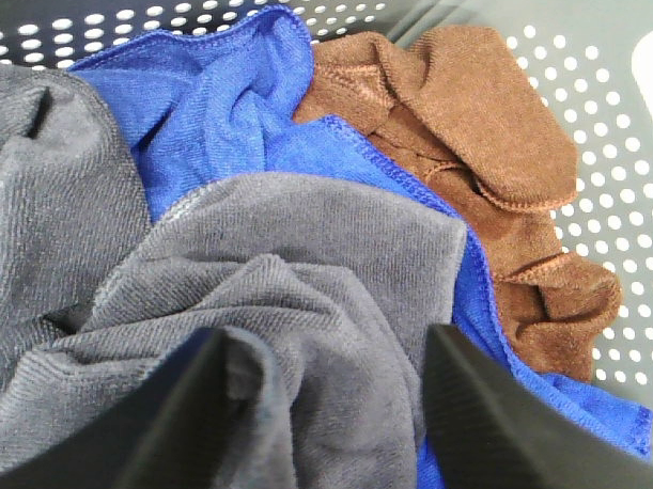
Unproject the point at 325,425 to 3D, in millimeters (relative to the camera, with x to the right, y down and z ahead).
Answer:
(0, 61, 182)

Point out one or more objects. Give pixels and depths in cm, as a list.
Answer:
- towel (304,239): 19.9 cm
- brown cloth (464,121): 22.9 cm
- blue cloth (230,98): 19.4 cm

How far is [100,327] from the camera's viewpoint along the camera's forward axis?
0.522 ft

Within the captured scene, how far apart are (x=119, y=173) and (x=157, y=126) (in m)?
0.04

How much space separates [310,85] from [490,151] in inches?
3.29

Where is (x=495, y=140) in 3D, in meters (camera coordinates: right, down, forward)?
(0.074, -0.046, 0.230)

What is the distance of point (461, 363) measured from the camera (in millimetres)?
99

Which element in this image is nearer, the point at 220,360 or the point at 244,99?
the point at 220,360

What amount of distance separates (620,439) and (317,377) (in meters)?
0.13

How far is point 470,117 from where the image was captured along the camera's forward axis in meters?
0.23

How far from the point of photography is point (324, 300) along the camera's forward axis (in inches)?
6.63

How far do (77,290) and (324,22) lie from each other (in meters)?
0.15

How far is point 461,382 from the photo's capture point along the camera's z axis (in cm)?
9.5

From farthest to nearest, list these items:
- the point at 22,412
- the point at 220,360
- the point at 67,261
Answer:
the point at 67,261, the point at 22,412, the point at 220,360

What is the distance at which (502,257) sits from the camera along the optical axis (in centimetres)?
25.0

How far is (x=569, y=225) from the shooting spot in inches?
10.03

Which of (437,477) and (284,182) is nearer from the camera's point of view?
(284,182)

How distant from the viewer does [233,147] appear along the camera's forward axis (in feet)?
0.66
